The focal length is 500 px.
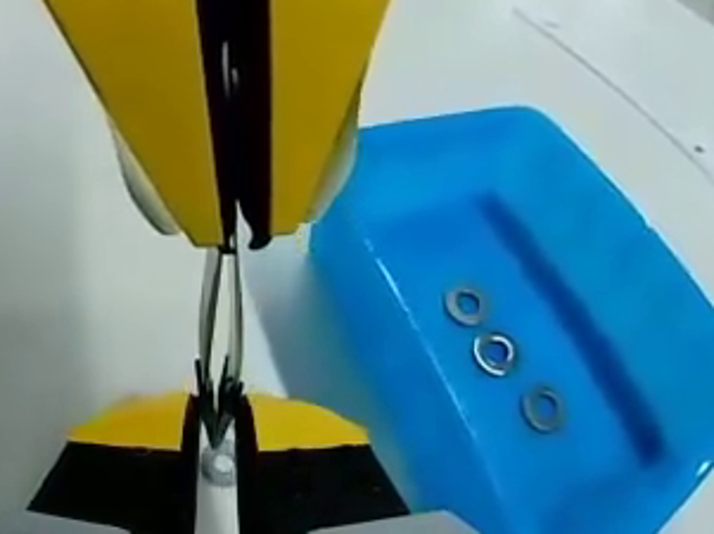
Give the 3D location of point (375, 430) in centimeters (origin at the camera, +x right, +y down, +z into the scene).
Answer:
(0.9, 5.6, 16.6)

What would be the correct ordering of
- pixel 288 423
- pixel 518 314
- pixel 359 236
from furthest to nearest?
pixel 518 314, pixel 359 236, pixel 288 423

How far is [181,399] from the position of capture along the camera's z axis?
0.104 m

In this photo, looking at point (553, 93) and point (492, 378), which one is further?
point (553, 93)

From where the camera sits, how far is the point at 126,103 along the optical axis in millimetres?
68

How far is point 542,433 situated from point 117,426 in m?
0.148

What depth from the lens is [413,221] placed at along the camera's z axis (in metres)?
0.227

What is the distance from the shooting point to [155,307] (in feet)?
0.581

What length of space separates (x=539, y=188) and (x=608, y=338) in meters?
0.075

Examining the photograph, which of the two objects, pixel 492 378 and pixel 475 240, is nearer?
pixel 492 378

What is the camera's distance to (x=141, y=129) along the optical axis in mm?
71

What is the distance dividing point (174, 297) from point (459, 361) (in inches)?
4.36

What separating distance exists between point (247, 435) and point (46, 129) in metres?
0.220

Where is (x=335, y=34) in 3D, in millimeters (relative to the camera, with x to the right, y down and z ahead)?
(-2, -38, 76)

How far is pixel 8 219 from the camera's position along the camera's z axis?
0.603ft

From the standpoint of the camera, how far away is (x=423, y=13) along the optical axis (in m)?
0.401

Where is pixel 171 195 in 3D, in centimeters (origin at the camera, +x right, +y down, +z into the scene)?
(-3.0, -1.1, 7.8)

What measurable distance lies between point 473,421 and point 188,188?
0.138 metres

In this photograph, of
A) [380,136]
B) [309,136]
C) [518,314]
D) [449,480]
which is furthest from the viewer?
[518,314]

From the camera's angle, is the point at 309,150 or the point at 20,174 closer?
the point at 309,150

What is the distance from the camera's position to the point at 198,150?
75 mm

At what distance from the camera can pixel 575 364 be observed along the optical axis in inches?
7.72

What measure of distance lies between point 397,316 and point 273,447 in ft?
0.199
